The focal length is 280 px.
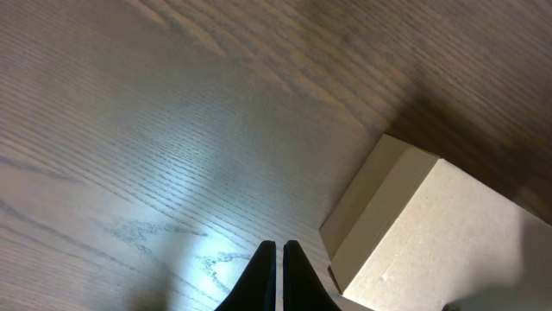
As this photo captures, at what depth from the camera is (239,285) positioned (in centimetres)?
6.4

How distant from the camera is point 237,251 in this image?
0.324 metres

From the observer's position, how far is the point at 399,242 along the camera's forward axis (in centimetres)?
21.5

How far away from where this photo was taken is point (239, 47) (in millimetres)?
268

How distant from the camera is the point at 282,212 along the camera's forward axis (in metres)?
0.316

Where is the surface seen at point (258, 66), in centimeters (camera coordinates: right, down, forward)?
(-1.9, -8.8, 27.4)

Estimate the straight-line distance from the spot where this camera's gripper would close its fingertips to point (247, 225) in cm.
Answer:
22.9

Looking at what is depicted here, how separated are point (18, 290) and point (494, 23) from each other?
58.9 cm

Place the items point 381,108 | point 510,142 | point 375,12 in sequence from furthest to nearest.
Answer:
1. point 510,142
2. point 381,108
3. point 375,12

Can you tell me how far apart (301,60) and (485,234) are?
0.218m

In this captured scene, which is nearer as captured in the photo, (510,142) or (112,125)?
(112,125)

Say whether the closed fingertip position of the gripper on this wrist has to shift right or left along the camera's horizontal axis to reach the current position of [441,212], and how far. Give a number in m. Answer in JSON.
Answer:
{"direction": "right", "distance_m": 0.126}

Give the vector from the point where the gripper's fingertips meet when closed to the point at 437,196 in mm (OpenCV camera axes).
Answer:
(121, -3, 114)

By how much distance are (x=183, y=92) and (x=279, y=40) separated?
0.351ft

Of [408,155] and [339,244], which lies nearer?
[408,155]

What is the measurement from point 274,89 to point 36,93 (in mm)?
227

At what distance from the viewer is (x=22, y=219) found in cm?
29.3

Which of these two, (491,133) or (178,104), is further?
(491,133)

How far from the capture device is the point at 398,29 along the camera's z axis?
27.6 centimetres

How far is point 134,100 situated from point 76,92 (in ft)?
0.179

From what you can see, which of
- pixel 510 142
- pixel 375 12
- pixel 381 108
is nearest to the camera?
pixel 375 12

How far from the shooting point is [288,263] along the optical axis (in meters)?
0.076

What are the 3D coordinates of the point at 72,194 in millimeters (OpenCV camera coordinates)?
(-216, 41, 291)

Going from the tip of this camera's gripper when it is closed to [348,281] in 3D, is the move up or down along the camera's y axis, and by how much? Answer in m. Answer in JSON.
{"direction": "down", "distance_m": 0.067}

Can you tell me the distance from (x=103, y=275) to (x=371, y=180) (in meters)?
0.315

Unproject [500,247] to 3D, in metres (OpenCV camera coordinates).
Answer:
(0.182, 0.075, 0.226)

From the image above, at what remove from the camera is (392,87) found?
0.953ft
